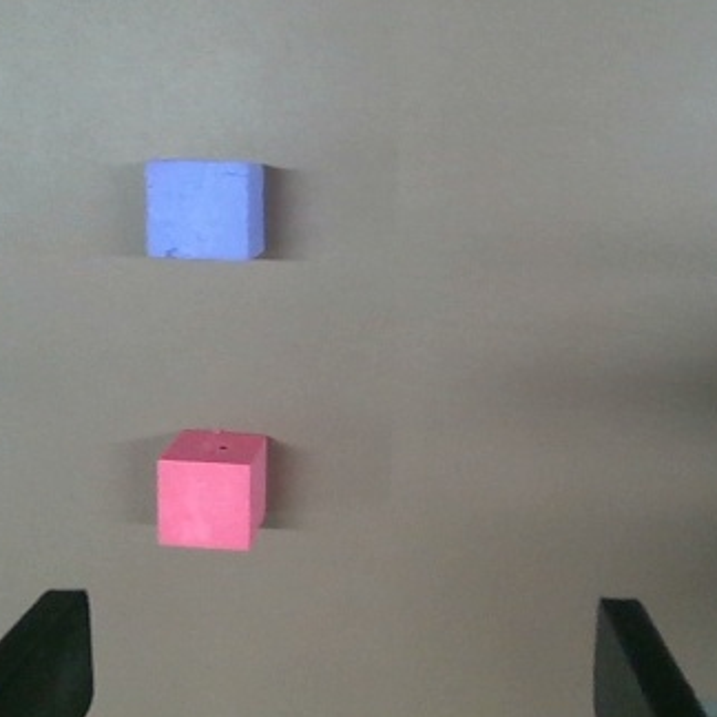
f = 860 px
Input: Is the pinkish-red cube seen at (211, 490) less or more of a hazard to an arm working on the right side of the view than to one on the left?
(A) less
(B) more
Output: (A)
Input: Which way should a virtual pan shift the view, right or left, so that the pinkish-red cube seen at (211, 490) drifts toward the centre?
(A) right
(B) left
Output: (B)
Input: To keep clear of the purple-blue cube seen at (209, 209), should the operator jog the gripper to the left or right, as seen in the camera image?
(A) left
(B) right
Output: (B)
